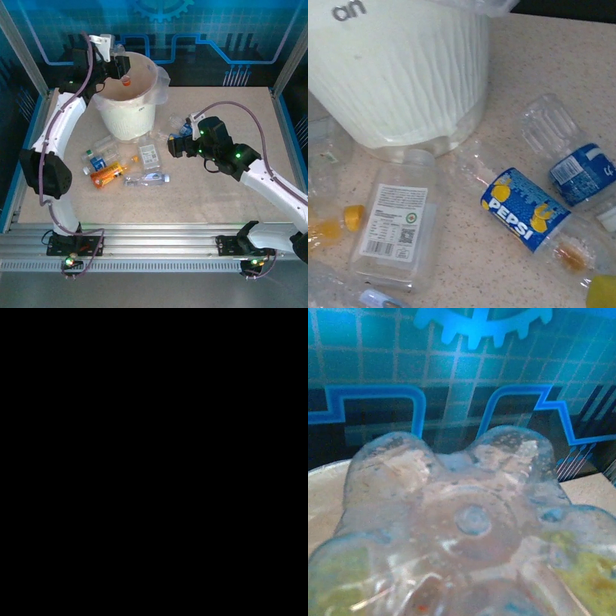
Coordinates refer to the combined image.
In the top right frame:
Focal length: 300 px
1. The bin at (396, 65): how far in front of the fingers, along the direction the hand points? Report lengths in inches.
Approx. 8.1 in.
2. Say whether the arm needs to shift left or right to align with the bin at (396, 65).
Left.
